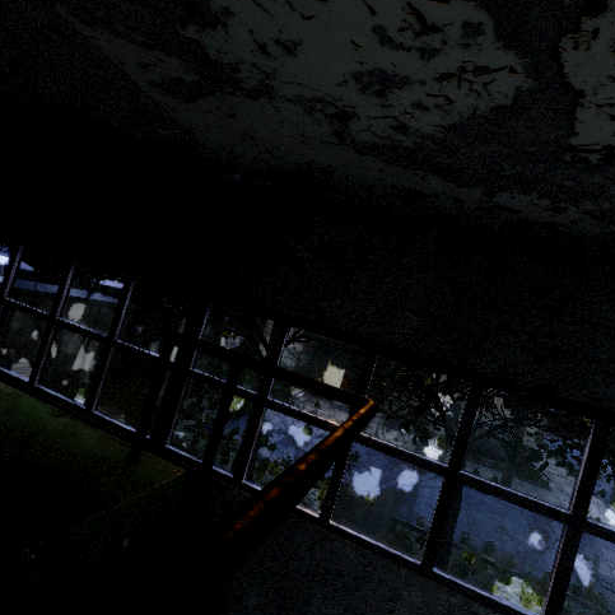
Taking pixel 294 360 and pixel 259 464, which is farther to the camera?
pixel 294 360

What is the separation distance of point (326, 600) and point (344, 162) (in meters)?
5.29

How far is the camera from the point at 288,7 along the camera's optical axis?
7.83 feet

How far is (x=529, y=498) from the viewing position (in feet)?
15.3

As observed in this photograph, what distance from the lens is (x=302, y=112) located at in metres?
3.63

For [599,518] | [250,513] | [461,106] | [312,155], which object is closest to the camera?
[250,513]

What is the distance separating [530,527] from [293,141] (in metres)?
17.2

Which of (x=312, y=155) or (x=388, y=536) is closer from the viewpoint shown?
(x=312, y=155)

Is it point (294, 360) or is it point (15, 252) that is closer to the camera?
point (15, 252)

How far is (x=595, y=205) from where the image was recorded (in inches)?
149

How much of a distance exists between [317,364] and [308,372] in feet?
8.13

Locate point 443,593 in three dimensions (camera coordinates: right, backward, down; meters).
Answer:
(1.56, -4.80, 3.29)

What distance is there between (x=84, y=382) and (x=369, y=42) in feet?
57.0

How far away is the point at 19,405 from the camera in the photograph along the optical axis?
5.25 metres

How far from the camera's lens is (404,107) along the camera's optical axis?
309cm

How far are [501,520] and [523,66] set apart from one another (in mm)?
17070

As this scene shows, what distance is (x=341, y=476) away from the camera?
5296 millimetres

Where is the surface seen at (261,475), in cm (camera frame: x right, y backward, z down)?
(-141, -1256, 511)

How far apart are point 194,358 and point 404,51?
4.91 metres

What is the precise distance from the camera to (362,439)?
527cm

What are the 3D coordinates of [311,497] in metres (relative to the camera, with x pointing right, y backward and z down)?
(0.11, -12.50, 5.73)

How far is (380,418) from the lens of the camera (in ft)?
86.4

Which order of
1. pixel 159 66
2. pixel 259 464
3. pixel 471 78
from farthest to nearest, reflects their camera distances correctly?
pixel 259 464, pixel 159 66, pixel 471 78
